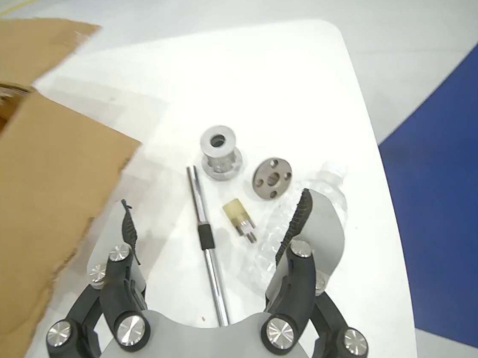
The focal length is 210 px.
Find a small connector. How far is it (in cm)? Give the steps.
Pixel: (235, 211)
Opposite edges: (229, 201), (255, 242)
Apparent span = √((255 - 229)² + (242 - 201)²) = 49 px
Real span ≈ 6.2 cm
Distance = focal length · real span / apparent span = 210 · 6.2 / 49 = 26.6 cm
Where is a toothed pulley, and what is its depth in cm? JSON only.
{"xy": [221, 153], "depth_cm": 24.7}
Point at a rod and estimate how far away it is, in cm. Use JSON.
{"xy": [206, 236], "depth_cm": 26.6}
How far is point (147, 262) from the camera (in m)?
0.285
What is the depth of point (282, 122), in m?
0.317
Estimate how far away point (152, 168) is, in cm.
33.1
